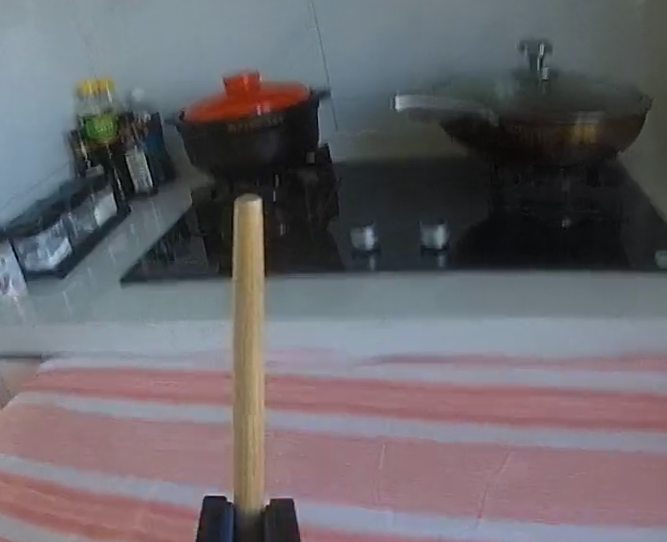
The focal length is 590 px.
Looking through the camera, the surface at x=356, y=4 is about 0.99 meters away.
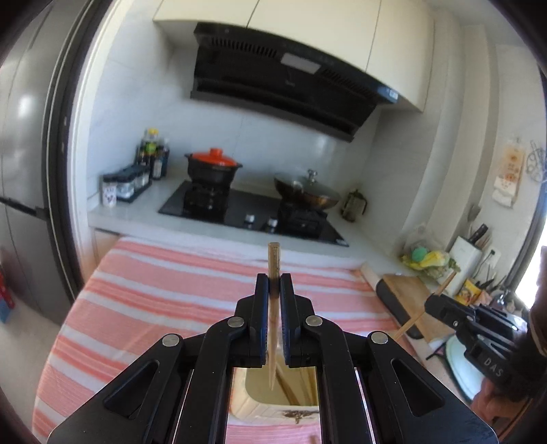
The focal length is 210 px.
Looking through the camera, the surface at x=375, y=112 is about 1.05 meters away.
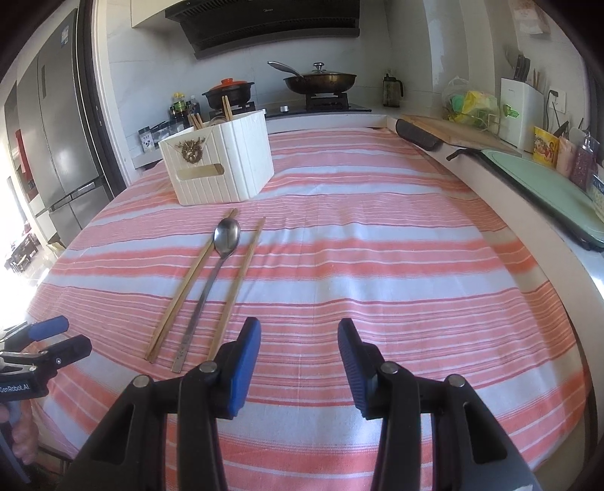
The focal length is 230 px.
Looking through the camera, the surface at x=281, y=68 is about 0.60 meters away.
